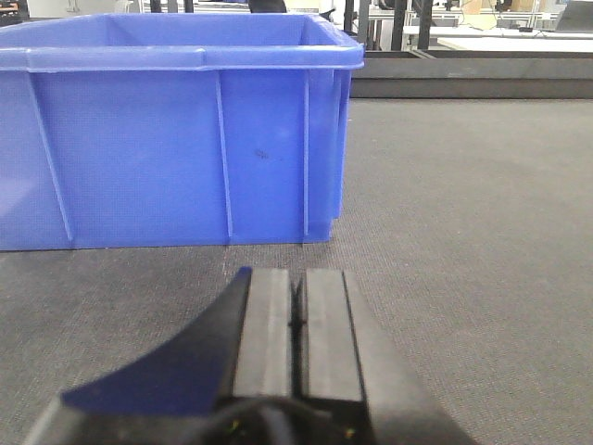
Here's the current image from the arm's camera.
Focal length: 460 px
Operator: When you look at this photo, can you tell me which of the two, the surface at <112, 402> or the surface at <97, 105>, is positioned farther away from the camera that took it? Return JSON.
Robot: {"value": "surface at <97, 105>"}
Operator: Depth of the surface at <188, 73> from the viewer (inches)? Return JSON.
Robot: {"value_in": 13.2}
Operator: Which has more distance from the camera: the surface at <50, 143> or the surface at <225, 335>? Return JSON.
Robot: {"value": "surface at <50, 143>"}
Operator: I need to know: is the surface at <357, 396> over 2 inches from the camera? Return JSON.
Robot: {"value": true}
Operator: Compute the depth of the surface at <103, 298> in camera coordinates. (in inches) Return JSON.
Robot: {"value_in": 13.5}
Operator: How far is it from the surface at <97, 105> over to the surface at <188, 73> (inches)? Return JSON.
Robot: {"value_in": 2.9}
